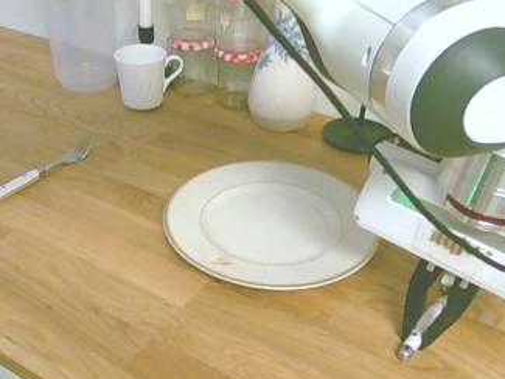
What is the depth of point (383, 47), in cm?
39.0
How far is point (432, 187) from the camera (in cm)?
50.4
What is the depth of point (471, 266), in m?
0.509
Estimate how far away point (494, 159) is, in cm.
43.7
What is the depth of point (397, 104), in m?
0.383
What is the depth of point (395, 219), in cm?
53.9
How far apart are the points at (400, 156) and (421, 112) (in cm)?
16.1
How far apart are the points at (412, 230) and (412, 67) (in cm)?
19.8
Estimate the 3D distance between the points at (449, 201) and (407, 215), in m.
0.043
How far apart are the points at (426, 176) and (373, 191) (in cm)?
5.0
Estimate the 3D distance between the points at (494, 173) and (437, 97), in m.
0.115
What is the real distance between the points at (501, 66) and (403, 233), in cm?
21.2
